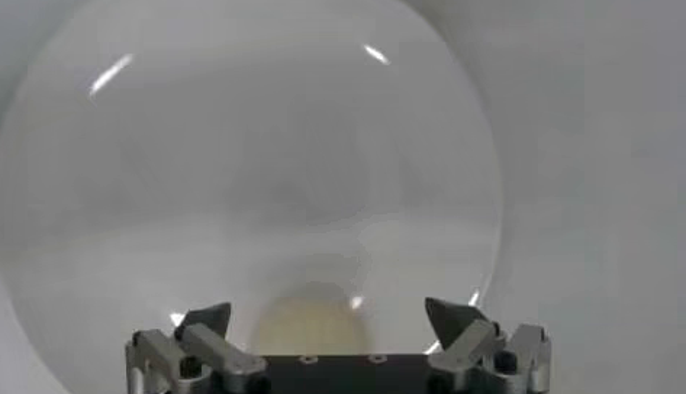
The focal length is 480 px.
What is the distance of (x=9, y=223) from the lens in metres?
0.260

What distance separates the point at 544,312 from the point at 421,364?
9.58 inches

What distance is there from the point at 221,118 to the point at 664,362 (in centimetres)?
39.6

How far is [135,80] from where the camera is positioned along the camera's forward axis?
286 mm

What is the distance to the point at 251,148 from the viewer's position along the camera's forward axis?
1.017 ft

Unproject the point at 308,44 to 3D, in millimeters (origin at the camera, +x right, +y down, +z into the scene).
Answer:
(-23, -99, 310)

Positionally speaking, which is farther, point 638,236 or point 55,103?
point 638,236

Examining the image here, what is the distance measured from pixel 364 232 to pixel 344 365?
0.171 metres

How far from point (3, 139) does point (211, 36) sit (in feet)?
0.440

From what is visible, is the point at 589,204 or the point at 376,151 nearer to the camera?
the point at 376,151

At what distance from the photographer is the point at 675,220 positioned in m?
0.394

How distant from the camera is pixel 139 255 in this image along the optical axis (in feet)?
0.967

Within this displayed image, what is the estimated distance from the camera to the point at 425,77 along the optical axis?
1.057 feet

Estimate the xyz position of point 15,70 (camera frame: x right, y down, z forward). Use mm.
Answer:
(-202, -78, 280)

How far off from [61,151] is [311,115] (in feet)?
0.509

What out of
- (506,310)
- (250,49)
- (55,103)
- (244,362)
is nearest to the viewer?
(244,362)

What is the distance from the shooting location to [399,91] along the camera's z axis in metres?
0.324

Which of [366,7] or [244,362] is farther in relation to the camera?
[366,7]

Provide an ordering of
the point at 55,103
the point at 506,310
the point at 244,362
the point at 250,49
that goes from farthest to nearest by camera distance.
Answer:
the point at 506,310, the point at 250,49, the point at 55,103, the point at 244,362

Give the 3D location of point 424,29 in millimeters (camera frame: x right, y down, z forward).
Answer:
(52, -108, 314)

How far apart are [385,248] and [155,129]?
6.68 inches

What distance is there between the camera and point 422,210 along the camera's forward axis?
33.3cm

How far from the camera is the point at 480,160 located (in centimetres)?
33.0
